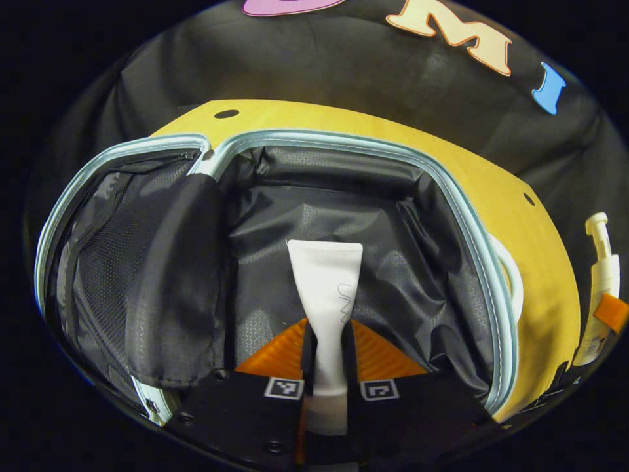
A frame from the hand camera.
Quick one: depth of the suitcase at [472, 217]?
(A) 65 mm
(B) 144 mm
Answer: (B) 144 mm
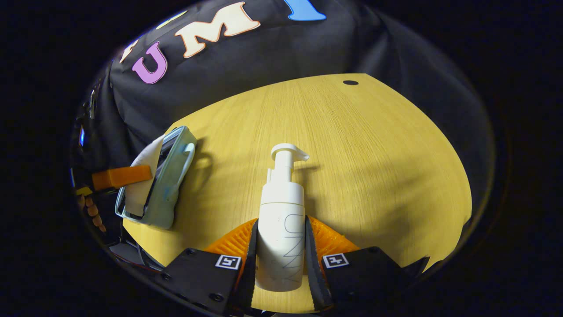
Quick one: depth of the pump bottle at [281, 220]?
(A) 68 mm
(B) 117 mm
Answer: (B) 117 mm
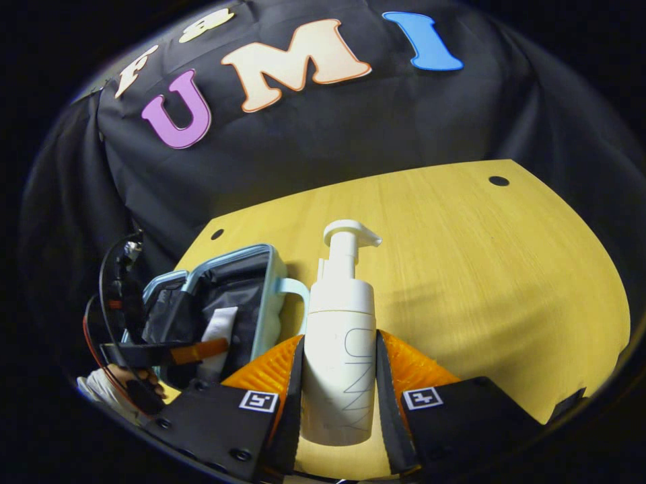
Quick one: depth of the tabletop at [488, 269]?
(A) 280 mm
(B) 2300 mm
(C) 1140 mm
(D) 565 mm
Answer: (A) 280 mm
